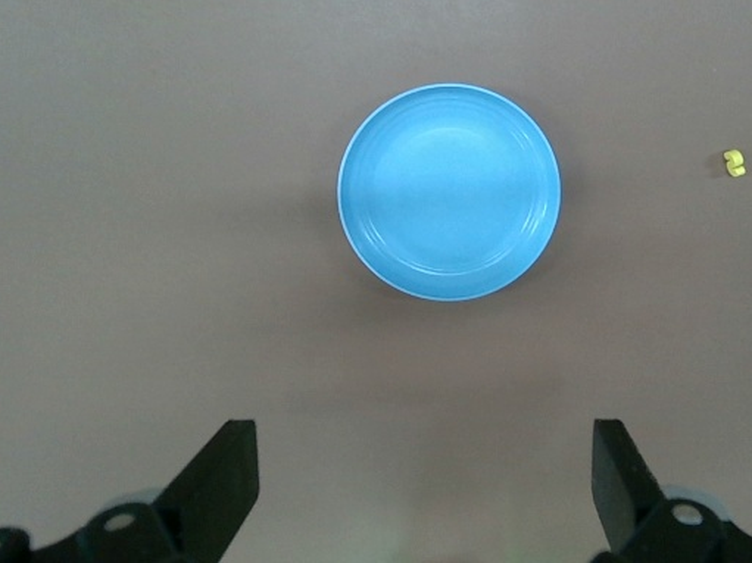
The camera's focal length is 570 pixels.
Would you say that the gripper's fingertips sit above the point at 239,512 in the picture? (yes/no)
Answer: yes
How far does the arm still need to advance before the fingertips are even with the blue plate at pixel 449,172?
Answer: 36.1 cm
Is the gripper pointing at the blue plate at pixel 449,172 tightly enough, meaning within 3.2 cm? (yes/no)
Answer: no
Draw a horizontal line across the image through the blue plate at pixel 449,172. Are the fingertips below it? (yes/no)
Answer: yes
